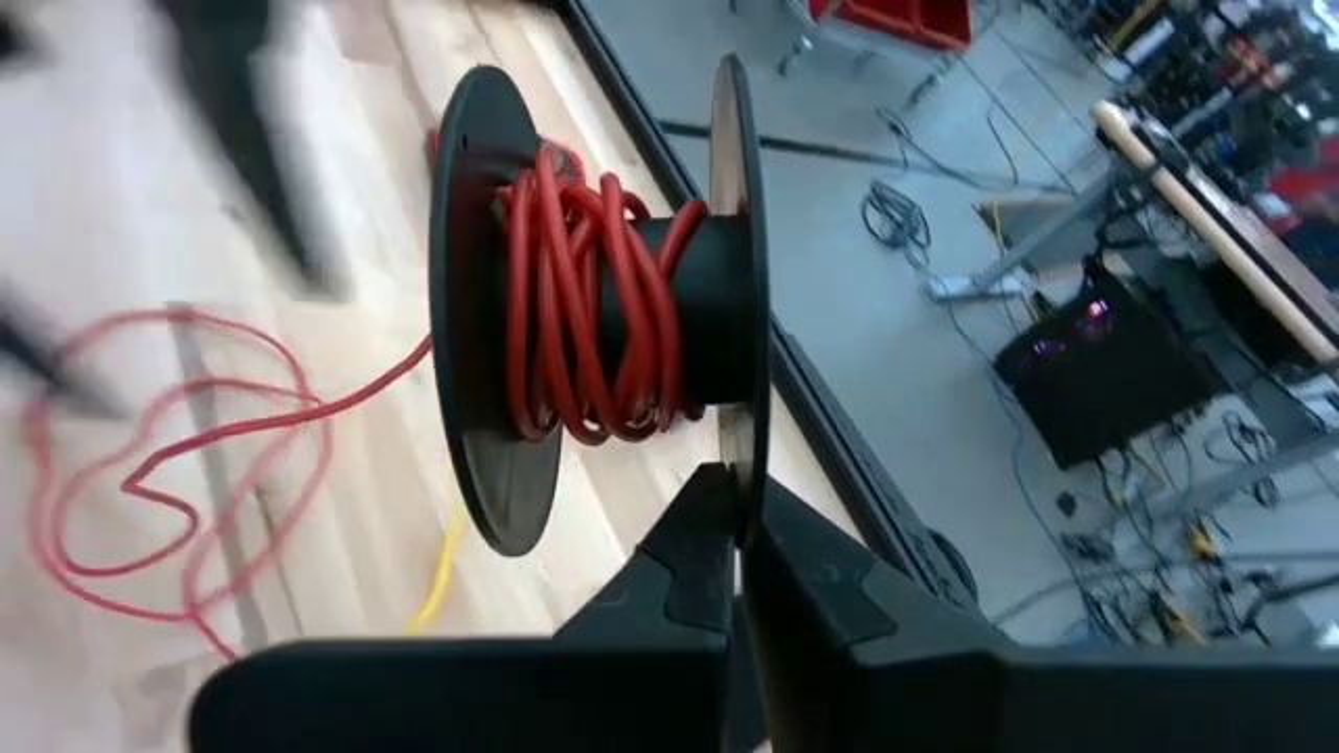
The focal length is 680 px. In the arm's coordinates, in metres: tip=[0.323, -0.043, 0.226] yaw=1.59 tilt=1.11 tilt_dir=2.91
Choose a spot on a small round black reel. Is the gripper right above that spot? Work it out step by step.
Small round black reel: pixel (607, 314)
Where the gripper would land: below the picture
Error right in the picture: about -0.029 m
Error up in the picture: about 0.019 m
Picture right, in the arm's axes = (cos(yaw), sin(yaw)) = (cos(1.59), sin(1.59)) = (-0.019, 1.000)
Picture up, in the arm's axes = (-sin(yaw), cos(yaw)) = (-1.000, -0.019)
Move = error right * picture right + error up * picture up = -0.029 * (-0.019, 1.000) + 0.019 * (-1.000, -0.019) = (-0.018, -0.029) m
Target = tip + move = (0.323, -0.043) + (-0.018, -0.029) = (0.305, -0.072) m
Length of the move = sqrt((-0.018)^2 + (-0.029)^2) = 0.034 m
Lined up (within 0.02 m)? 0.034 >= 0.02, so no
